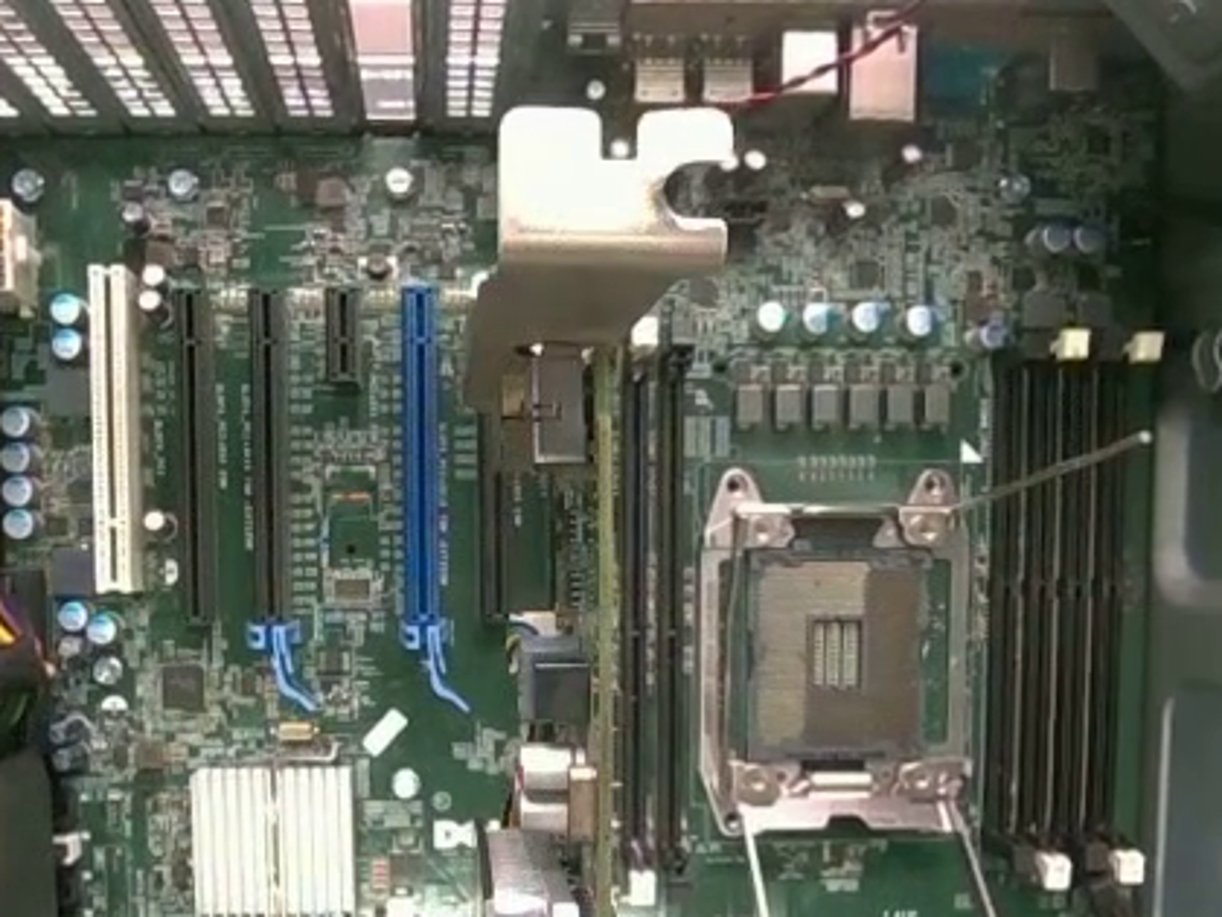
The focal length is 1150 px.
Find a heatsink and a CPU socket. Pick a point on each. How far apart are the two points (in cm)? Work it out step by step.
Heatsink: pixel (274, 828), depth ≈ 31.7 cm
CPU socket: pixel (830, 604), depth ≈ 32.0 cm
Offset in the image plane ≈ 16.7 cm
Depth offset = 32.0 − 31.7 = 0.3 cm
Straight-line distance = √(offset in the image plane² + depth offset²) = √(16.7² + 0.3²) = 16.7 cm
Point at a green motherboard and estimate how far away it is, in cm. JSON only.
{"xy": [248, 682], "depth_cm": 31.8}
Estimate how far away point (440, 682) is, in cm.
31.9
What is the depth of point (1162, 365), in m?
0.321
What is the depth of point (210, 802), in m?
0.316
